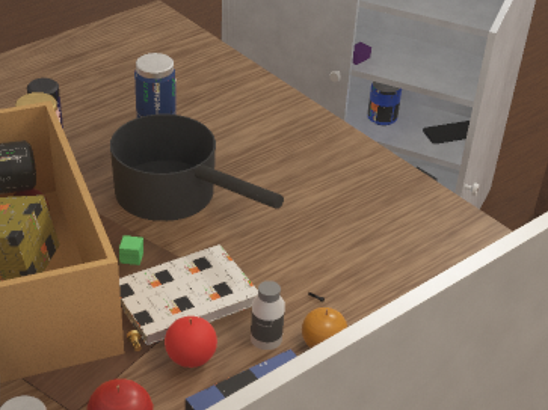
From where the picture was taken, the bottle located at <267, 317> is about 1.38 m away.
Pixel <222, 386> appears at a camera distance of 1.31 m.
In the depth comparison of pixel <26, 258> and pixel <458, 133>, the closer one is pixel <26, 258>.
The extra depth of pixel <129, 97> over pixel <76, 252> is 0.36 m.
